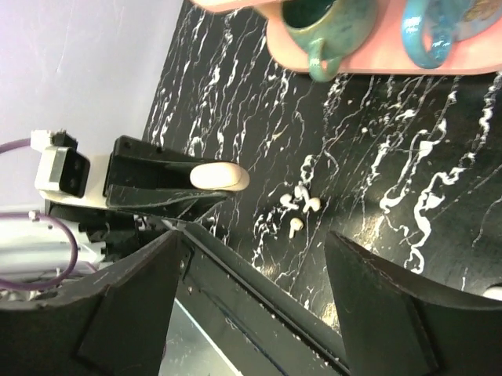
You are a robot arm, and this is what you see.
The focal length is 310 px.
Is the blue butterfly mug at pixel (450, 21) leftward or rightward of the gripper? right
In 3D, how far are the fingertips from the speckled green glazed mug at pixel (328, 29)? 28.7 centimeters
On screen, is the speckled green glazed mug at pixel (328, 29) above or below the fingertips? above
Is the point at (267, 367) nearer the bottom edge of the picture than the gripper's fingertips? yes
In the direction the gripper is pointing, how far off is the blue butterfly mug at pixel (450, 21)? 21.6 centimeters
